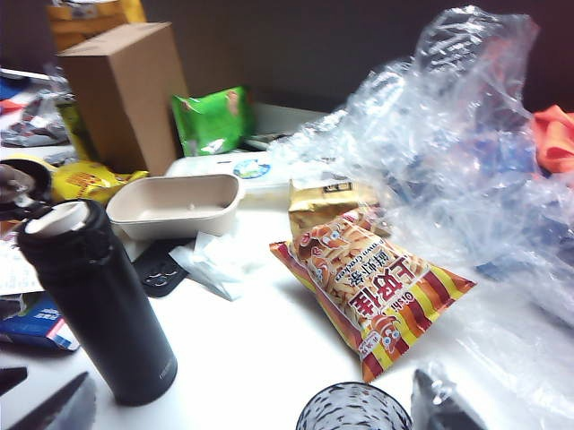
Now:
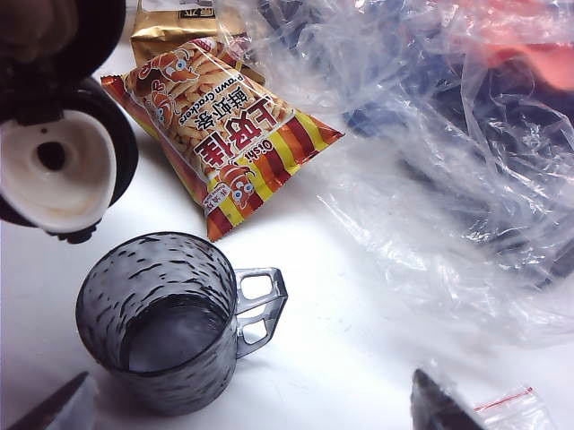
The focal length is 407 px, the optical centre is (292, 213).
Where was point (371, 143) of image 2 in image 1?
[501, 288]
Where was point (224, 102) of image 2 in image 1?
[370, 262]
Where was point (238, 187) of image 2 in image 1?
[387, 334]
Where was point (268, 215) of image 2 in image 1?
[413, 358]
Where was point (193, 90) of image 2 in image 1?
[345, 255]
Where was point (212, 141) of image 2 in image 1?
[363, 295]
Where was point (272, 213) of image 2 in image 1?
[416, 356]
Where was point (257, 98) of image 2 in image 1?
[397, 257]
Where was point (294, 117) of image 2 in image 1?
[430, 271]
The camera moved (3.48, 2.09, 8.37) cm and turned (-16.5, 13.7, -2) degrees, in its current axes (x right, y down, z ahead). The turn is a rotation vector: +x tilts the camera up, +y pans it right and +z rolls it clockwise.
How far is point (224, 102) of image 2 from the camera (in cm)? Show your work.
Same point in image 1: (370, 262)
Lens distortion: small
Corrected for the turn = (370, 262) rotated by (16.5, -13.7, 2) degrees = (272, 144)
Shift in x = 272 - 224 = 48 px
Pixels from centre = 272 - 292 = -20 px
Depth = (focal length * move right - pixels from centre * move ahead) / shift = (407 * 3.48 - (-20) * 8.37) / 48 = (1416.36 - (-167.4)) / 48 = 1583.76 / 48 = 33.0 cm
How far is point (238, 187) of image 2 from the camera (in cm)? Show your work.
Same point in image 1: (387, 334)
Lens distortion: small
Corrected for the turn = (387, 334) rotated by (16.5, -13.7, 2) degrees = (284, 213)
Shift in x = 284 - 238 = 46 px
Pixels from centre = 284 - 292 = -8 px
Depth = (focal length * move right - pixels from centre * move ahead) / shift = (407 * 3.48 - (-8) * 8.37) / 46 = (1416.36 - (-66.96)) / 46 = 1483.32 / 46 = 32.2 cm
